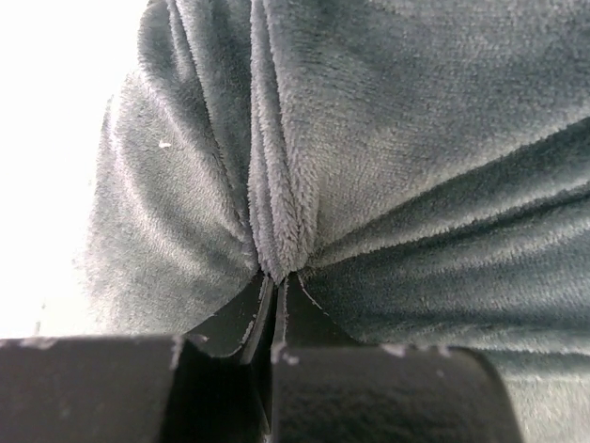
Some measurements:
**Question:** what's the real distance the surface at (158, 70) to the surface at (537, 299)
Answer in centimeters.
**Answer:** The distance is about 14.7 centimeters.

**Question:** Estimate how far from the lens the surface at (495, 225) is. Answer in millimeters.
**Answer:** It's roughly 114 millimeters from the lens.

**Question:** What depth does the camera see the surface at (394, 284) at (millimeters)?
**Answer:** Looks like 124 millimeters.

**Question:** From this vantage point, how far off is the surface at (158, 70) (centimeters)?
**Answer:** Its depth is about 13.0 centimeters.

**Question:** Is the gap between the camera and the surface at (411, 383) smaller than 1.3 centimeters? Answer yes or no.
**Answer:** no

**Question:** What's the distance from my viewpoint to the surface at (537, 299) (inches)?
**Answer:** That's 4.5 inches.

